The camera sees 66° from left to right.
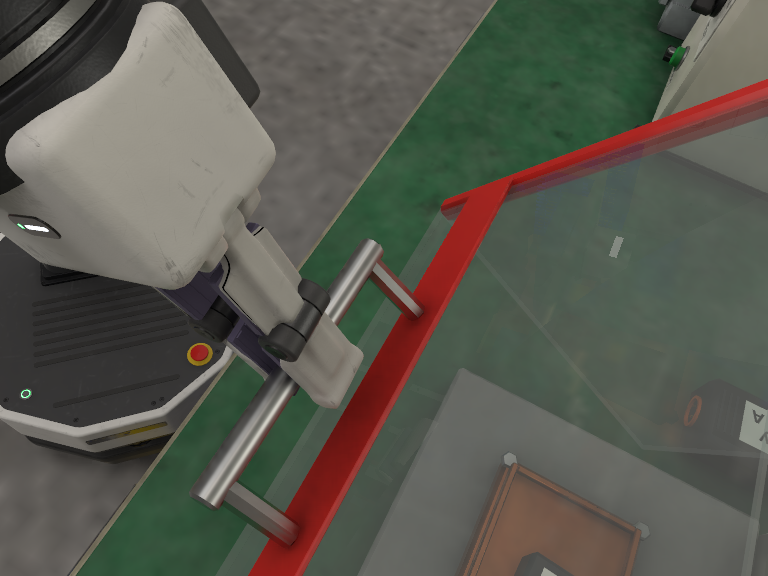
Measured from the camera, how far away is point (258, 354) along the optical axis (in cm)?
22.4

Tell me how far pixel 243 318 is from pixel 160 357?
101.6cm

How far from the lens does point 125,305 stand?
1163 millimetres

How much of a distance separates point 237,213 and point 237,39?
2055mm

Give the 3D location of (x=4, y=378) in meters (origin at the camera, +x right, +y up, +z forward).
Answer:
(-0.689, -0.164, 1.066)

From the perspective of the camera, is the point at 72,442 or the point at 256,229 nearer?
the point at 256,229

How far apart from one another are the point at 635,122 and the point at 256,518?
0.724 metres

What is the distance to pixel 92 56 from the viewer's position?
0.119 m

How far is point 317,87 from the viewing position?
6.268ft

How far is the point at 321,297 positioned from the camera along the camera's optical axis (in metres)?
0.200

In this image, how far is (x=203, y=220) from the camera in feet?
0.475

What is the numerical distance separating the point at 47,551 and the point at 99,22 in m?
1.326

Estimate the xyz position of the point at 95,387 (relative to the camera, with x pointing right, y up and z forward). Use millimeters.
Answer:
(-529, -182, 1076)

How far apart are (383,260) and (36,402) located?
2.621 feet

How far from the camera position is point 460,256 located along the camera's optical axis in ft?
0.942

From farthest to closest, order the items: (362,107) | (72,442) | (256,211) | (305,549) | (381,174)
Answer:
1. (362,107)
2. (256,211)
3. (72,442)
4. (381,174)
5. (305,549)

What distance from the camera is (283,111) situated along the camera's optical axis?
1.839 meters

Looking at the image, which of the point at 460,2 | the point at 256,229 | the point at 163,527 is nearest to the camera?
the point at 256,229

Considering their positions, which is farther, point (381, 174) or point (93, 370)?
point (93, 370)

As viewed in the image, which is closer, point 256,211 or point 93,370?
point 93,370

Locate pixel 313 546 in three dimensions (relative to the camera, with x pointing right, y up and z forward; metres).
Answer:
(-0.025, -0.092, 0.209)

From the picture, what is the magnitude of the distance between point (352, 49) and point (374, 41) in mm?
93

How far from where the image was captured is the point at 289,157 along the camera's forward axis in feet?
5.724
